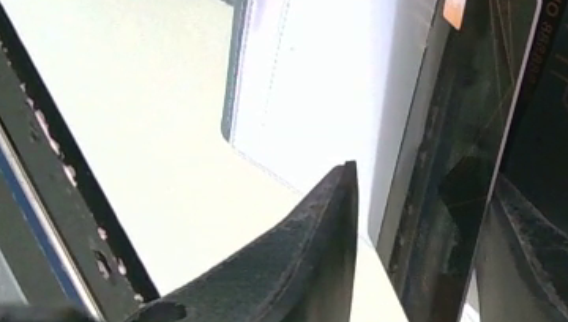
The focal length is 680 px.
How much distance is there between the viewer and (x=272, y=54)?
0.191 meters

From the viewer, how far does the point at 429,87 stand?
0.467 feet

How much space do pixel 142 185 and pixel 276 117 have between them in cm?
10.7

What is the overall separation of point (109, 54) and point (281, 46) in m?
0.108

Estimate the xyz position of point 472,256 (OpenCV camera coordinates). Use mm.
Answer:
(37, 19, 131)

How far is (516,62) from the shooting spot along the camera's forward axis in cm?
11.3

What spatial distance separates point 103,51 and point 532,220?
20.8cm

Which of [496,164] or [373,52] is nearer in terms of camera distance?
[496,164]

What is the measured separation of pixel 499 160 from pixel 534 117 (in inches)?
0.48

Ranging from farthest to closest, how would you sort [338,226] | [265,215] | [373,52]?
[265,215]
[373,52]
[338,226]

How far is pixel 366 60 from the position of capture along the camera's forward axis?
16.8 centimetres

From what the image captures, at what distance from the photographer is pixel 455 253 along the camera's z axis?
137 mm

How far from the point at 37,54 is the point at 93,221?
3.04 inches

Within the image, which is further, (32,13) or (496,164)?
(32,13)

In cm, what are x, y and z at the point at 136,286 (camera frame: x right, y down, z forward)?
(-6.2, 5.4, 32.1)

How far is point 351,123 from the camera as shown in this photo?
18.0 centimetres

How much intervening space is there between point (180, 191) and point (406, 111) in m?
0.132

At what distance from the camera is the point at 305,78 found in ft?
0.613

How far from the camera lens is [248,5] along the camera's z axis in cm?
18.9

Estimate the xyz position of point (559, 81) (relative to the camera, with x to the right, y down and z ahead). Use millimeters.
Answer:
(51, -15, 118)

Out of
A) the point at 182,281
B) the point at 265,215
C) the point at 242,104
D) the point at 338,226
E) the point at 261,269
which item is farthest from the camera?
the point at 182,281

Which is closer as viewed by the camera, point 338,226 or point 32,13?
point 338,226

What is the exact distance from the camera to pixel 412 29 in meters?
0.148
